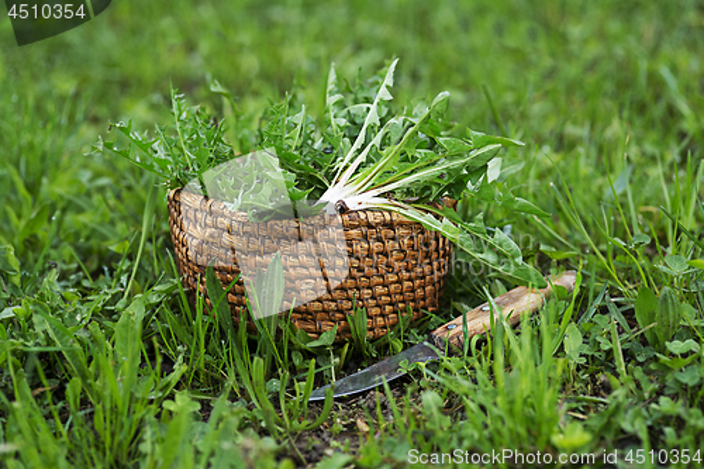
bigger one among the brown wicker basket at (368, 279) and the bunch of greens at (349, 162):
the bunch of greens
the brown wicker basket at (368, 279) z-depth:
52cm
the wooden knife handle at (506, 306) length:
11cm
grip width for the wooden knife handle at (506, 306):
2cm
the wooden knife handle at (506, 306) ↔ the bunch of greens at (349, 162) distance:
15cm
object length the basket rim at (394, 214):
20cm
